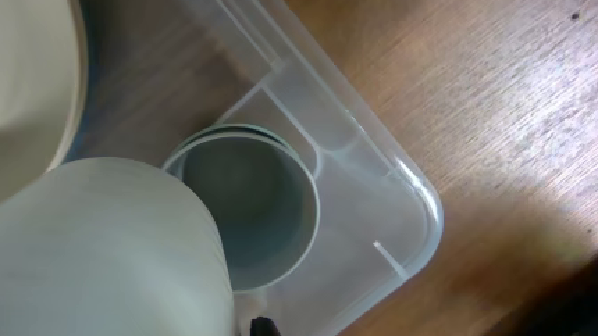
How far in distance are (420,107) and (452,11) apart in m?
0.065

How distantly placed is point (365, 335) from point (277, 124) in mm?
180

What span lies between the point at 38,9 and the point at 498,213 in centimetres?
34.6

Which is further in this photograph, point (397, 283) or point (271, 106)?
point (397, 283)

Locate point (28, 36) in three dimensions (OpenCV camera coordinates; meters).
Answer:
(-0.170, -0.083, 0.267)

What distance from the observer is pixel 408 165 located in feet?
1.086

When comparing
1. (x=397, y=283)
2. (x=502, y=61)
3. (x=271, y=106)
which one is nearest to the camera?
(x=271, y=106)

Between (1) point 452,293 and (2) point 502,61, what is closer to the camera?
(2) point 502,61

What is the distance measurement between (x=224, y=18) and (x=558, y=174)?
26.5cm

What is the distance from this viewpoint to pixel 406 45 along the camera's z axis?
31.2 cm

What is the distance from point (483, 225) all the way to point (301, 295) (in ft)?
0.476

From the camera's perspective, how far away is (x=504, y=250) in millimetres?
359

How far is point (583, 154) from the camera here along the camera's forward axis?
35.2cm

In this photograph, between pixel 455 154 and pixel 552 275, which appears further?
pixel 552 275

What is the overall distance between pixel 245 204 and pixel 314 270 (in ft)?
0.239

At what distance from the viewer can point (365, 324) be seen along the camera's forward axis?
354 mm

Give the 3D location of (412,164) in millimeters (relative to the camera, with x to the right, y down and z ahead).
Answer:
(79, -2, 331)

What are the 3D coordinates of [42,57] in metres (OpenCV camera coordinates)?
(-0.163, -0.071, 0.271)

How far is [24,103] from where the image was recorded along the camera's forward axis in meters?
0.274

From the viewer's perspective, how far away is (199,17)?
0.936 ft

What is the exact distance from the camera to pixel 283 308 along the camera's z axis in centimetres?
33.9

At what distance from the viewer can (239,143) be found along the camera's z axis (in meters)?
0.307

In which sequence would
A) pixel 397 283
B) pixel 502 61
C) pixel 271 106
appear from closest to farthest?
pixel 271 106, pixel 502 61, pixel 397 283
